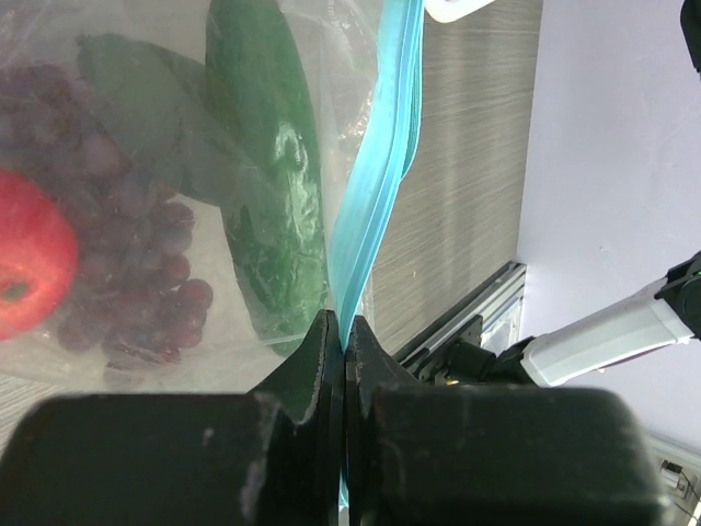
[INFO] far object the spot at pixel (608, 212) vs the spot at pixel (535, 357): spot at pixel (608, 212)
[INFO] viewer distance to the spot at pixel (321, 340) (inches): 4.5
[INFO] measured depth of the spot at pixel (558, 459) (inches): 1.2
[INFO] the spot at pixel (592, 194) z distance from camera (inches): 29.0
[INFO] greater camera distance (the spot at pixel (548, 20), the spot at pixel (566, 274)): spot at pixel (566, 274)
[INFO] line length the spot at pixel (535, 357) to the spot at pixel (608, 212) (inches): 13.5
